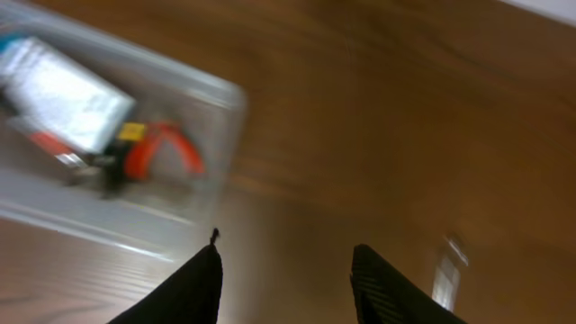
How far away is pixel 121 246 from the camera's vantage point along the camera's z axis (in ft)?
1.21

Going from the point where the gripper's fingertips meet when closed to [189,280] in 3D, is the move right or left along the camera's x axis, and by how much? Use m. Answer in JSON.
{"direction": "left", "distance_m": 0.022}

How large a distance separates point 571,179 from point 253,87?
495mm

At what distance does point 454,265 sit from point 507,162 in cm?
17.0

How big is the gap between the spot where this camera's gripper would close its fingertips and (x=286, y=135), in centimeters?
30.1

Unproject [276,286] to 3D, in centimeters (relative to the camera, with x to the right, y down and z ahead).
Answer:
(-1.2, 17.0, 39.4)

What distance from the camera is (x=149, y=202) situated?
370mm

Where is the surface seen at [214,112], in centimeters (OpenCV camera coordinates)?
(-9.1, -6.3, 37.5)

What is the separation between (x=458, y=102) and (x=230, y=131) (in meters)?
0.32

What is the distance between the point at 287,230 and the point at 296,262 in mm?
46

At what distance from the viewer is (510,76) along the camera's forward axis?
1.381 ft

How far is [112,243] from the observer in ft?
1.20

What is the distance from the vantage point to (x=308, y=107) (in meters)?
0.39

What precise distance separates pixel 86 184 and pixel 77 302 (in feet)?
0.49

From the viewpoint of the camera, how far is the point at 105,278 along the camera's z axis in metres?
0.37

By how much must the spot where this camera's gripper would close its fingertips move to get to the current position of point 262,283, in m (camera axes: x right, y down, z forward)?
(-0.031, 0.130, 0.297)

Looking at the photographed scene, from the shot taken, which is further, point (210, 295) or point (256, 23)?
point (256, 23)

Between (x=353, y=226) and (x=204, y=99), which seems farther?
(x=353, y=226)

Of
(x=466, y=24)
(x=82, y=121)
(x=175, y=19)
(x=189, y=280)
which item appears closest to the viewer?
(x=189, y=280)

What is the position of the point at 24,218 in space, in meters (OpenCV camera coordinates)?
(-0.319, 0.070, 0.354)

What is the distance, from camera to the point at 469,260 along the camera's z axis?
426 mm

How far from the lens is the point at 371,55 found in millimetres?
396

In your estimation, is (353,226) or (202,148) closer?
(202,148)

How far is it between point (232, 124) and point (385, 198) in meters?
0.23

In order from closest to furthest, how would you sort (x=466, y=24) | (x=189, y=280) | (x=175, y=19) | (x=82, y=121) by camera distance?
1. (x=189, y=280)
2. (x=82, y=121)
3. (x=175, y=19)
4. (x=466, y=24)

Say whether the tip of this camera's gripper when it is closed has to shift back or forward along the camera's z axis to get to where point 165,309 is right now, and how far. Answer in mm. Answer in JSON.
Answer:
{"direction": "back", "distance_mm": 38}

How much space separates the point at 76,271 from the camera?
363 mm
